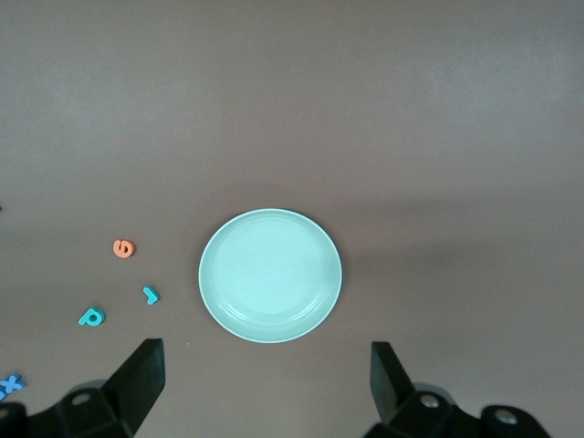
From the camera's point of view, which is nearer: the spot at (325, 422) or the spot at (68, 237)?
Answer: The spot at (68, 237) is nearer the lens.
From the camera's point of view, which is nearer: the spot at (563, 194) or the spot at (93, 16)?
Answer: The spot at (93, 16) is nearer the lens.
Find the distance between the spot at (240, 320) and the camera. [centimetres]
Answer: About 51.5 cm.
Estimate depth: the spot at (68, 203). [centimetres]
Answer: The depth is 47.5 cm.
depth of the spot at (73, 133)
[centimetres]
Answer: Around 45.6 cm.
In the actual world, the spot at (68, 237) is how far from the spot at (563, 194)? [centimetres]
Answer: My estimate is 70.9 cm.
